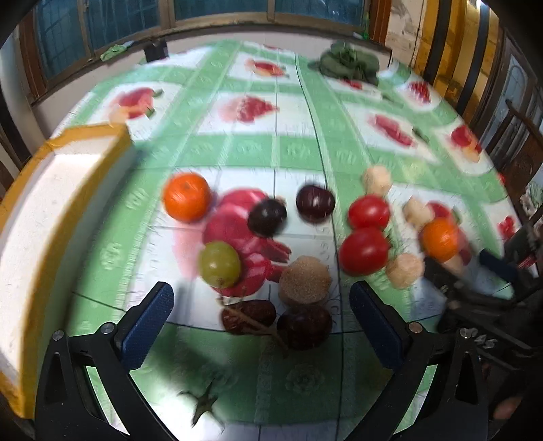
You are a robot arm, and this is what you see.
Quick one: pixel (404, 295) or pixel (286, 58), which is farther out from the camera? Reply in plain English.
Between pixel (286, 58) and pixel (404, 295), the object deeper in the scene is pixel (286, 58).
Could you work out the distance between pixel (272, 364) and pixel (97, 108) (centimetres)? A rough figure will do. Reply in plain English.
Going straight from pixel (272, 364) to pixel (97, 108) covers 41 centimetres.
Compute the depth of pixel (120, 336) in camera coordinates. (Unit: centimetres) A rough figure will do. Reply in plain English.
The distance from the camera to pixel (120, 336) comes out to 6 centimetres.
